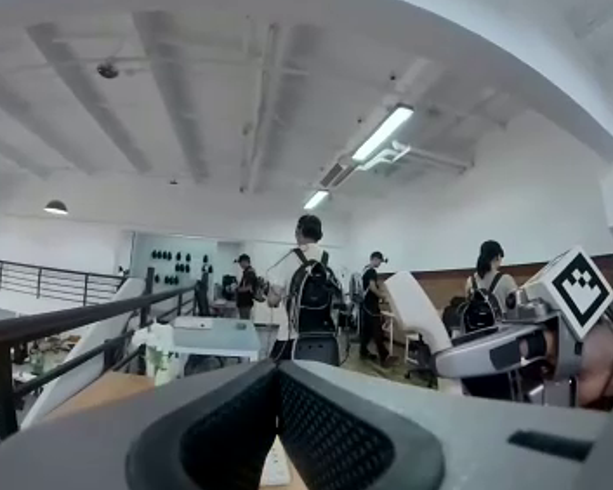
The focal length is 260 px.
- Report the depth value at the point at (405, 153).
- 10.0 feet or so.
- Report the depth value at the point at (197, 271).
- 20.3 feet or so.
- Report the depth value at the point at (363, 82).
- 8.7 feet or so.
